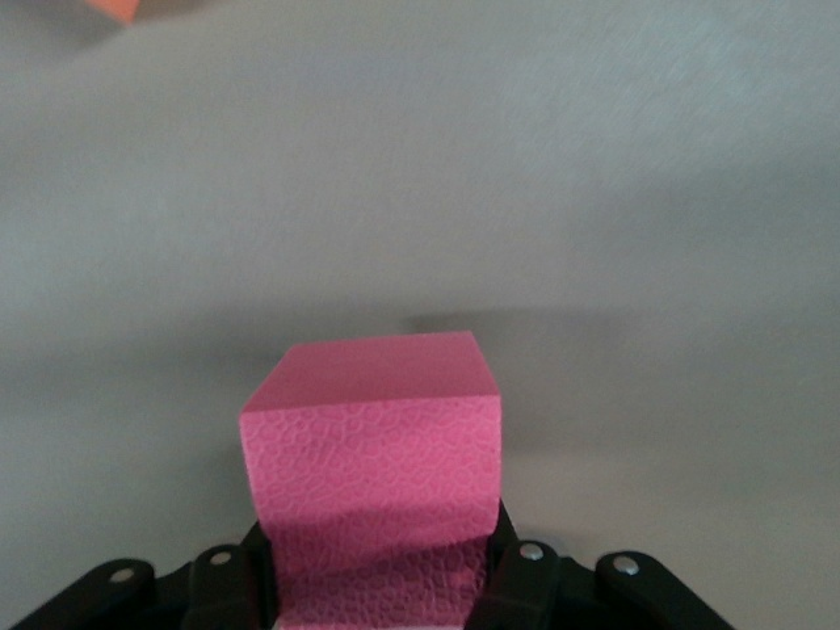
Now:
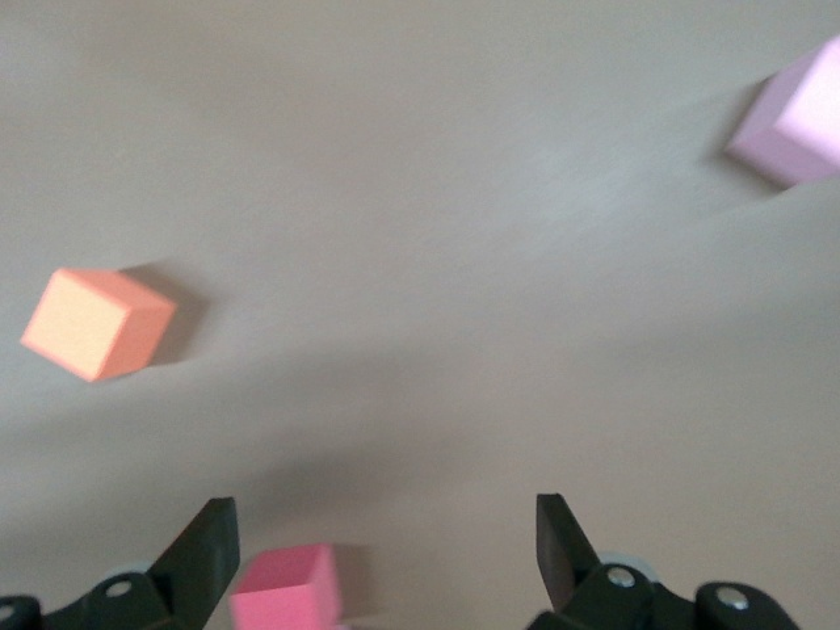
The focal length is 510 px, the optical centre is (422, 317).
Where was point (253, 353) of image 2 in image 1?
out of view
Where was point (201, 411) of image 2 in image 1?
[250, 115]
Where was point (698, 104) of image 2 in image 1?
out of view
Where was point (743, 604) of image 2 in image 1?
on the gripper
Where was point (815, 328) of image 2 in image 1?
out of view
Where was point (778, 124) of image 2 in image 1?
out of view
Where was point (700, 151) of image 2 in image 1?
out of view
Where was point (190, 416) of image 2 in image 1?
[230, 127]
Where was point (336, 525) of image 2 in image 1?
[510, 340]
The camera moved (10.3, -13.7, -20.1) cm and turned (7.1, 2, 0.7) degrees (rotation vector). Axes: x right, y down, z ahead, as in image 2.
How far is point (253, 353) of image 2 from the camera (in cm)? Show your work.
Match in image 1: out of view, so can't triangulate
Estimated depth ≈ 41.8 cm
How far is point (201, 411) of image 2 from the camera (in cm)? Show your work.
Match in image 1: (250, 115)
Lens distortion: small
Without the rotation = (250, 115) rotated by (-7.1, -2, -0.7) degrees = (235, 185)
Shift in y = 185 - 411 = -226 px
Pixels from centre = 185 - 317 = -132 px
Depth = (focal length * move down - pixels from centre * move ahead) / shift = (510 * (-13.7) - (-132) * (-20.1)) / (-226) = (-6987 - 2653.2) / (-226) = -9640.2 / (-226) = 42.7 cm
